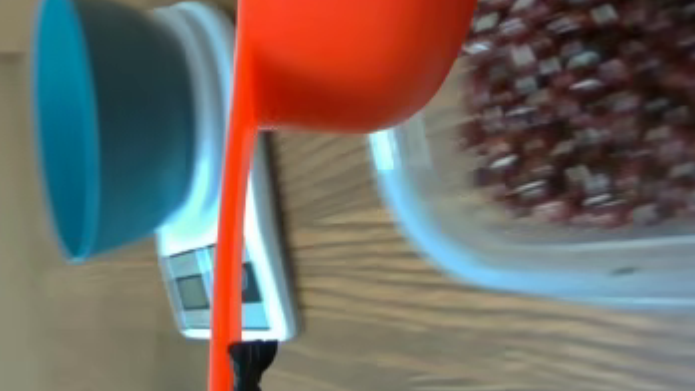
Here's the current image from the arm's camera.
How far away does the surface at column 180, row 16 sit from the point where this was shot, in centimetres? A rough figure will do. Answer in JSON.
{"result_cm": 38}
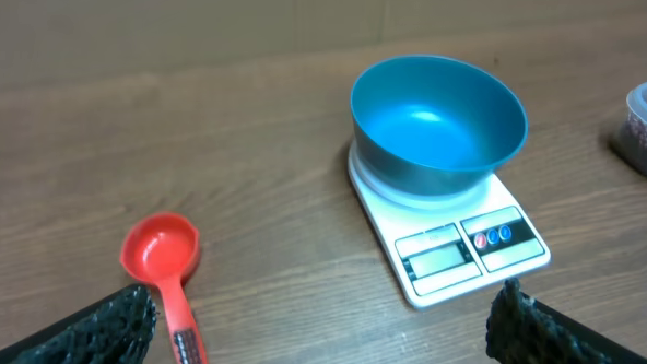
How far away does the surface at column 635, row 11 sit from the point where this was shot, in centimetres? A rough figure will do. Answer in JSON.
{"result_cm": 71}
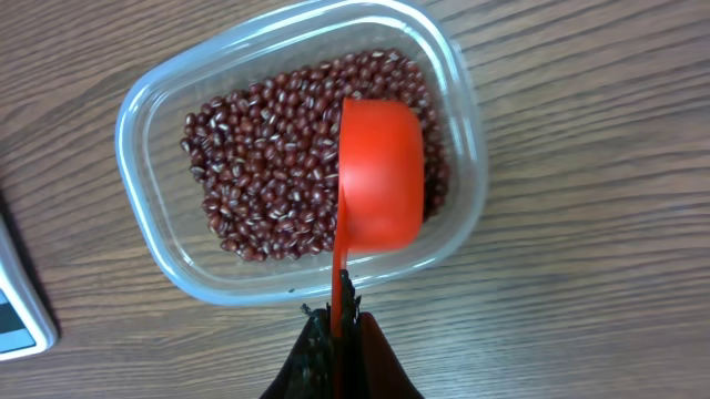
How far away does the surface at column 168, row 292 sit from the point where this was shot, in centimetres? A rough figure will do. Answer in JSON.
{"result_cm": 26}
